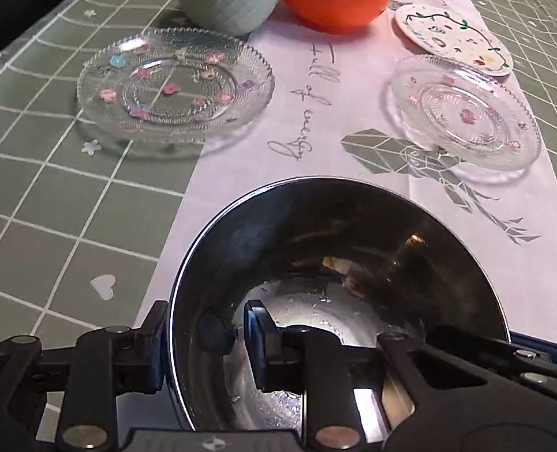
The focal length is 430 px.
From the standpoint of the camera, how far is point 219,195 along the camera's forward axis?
262 millimetres

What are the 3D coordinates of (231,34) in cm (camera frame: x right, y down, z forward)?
(-3.9, -17.4, 36.3)

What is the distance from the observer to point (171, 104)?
0.303 meters

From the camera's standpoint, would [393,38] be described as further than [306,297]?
Yes

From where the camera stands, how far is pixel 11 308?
7.73 inches

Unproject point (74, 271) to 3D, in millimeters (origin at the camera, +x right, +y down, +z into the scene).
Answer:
(-111, 26, 217)

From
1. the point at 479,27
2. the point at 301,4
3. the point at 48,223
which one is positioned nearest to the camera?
the point at 48,223

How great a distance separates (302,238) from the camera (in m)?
0.174

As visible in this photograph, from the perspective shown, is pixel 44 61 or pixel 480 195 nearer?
pixel 480 195

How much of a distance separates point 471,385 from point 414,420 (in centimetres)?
2.2

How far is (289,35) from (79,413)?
395 mm

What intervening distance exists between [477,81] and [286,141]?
236 millimetres

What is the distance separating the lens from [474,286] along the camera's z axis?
163 millimetres

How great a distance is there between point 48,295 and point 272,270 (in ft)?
0.411

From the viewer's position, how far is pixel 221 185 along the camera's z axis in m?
0.267

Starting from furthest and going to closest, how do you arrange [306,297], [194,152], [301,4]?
[301,4], [194,152], [306,297]

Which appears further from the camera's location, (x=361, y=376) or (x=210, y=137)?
(x=210, y=137)

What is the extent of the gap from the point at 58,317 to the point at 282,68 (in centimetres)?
26.8

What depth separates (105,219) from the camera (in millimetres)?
239

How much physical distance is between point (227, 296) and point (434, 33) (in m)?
0.422

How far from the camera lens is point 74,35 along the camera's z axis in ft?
1.159

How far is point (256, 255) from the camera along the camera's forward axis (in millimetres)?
166

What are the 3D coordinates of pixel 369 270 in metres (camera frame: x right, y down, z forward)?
(0.040, 0.019, 0.184)
